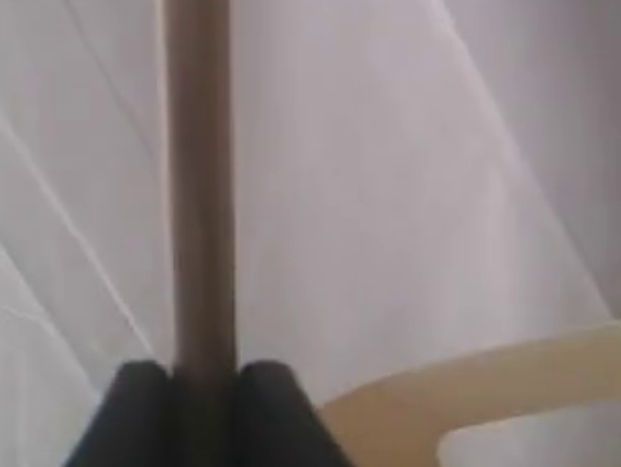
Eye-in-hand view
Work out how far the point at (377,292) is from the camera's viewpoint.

456 mm

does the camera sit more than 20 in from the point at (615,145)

no

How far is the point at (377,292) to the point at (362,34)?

118 mm

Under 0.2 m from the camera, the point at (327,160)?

no

